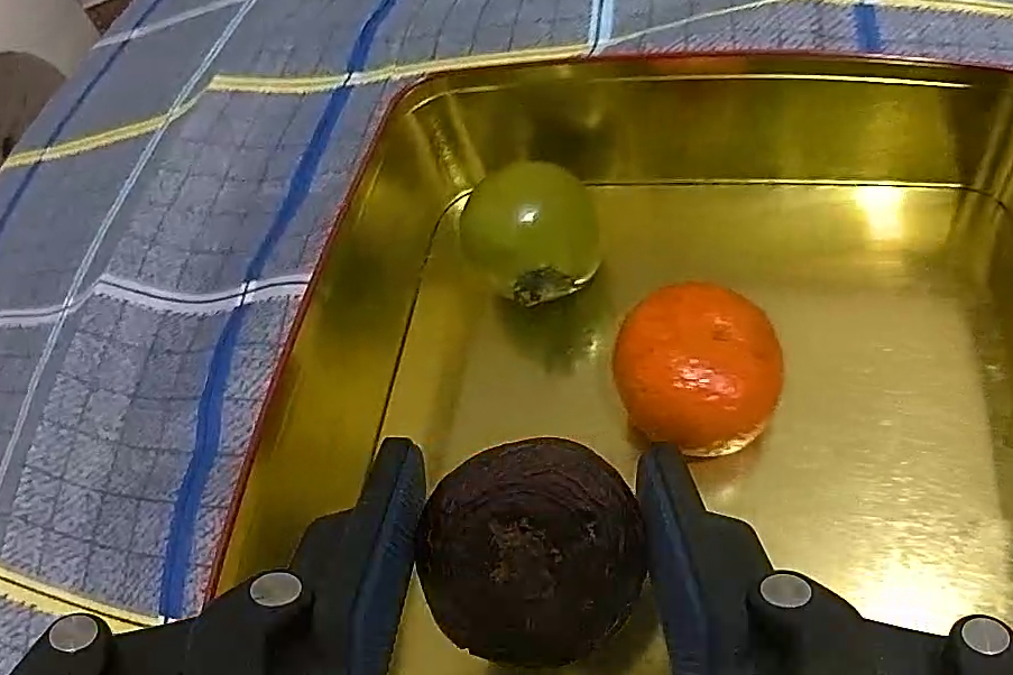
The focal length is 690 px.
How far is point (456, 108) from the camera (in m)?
0.181
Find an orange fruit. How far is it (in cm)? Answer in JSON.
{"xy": [694, 358], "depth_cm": 13.6}
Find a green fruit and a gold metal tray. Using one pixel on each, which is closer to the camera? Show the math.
Green fruit: at (526, 215), depth ≈ 16.5 cm
Gold metal tray: at (975, 438), depth ≈ 13.8 cm
Depths: 13.8 < 16.5
Closer: gold metal tray
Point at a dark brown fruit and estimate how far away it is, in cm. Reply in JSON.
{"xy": [533, 549], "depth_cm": 9.8}
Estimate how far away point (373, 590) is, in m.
0.077
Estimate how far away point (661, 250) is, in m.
0.188
